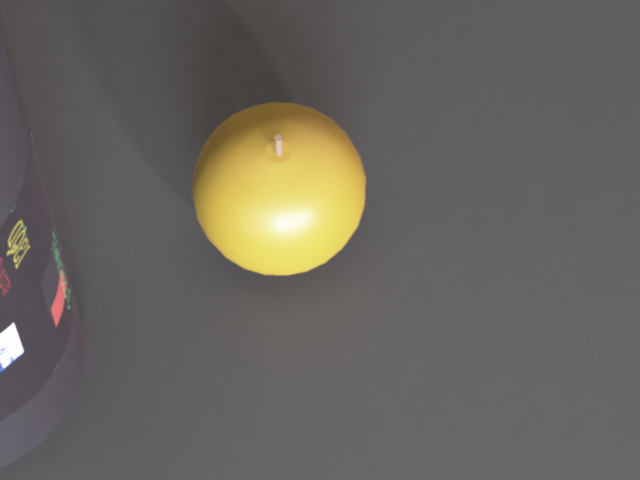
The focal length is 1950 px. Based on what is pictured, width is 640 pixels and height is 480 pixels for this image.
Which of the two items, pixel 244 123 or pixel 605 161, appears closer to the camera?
pixel 244 123

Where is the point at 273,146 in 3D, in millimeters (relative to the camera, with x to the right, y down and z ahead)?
(-16, -31, 650)

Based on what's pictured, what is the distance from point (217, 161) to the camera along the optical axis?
65.5 centimetres

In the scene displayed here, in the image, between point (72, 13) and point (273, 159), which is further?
point (72, 13)

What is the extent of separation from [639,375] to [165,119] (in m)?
0.195

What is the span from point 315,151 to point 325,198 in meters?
0.016

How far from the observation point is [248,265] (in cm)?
66.5

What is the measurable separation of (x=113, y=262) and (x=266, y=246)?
68 millimetres

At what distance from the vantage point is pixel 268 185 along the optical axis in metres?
0.645

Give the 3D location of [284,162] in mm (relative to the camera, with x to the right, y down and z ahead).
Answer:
(-12, -26, 647)

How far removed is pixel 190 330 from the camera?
2.235ft

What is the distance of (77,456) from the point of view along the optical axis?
0.661 m

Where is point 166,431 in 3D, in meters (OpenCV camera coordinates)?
(-0.052, 0.065, 0.666)

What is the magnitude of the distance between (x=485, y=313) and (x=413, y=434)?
5.2cm

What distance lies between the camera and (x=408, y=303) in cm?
68.7

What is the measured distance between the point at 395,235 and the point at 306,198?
61 millimetres

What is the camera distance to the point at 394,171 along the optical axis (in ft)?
2.323

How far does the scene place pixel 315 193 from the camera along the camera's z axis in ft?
2.125

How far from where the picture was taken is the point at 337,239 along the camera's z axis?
0.661 metres

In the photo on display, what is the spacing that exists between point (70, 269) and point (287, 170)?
3.75 inches
